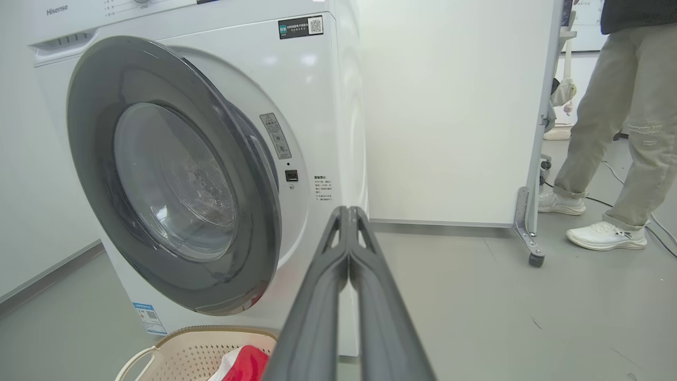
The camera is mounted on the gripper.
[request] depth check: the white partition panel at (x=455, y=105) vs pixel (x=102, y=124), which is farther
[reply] The white partition panel at (x=455, y=105)
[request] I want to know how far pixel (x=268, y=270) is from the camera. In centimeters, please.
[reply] About 37.1cm
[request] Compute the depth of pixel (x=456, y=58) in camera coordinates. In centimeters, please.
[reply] About 79.5cm
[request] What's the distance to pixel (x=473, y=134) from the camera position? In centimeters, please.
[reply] About 87.6cm
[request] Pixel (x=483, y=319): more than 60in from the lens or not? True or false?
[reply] False
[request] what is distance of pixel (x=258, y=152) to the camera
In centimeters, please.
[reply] About 34.7cm
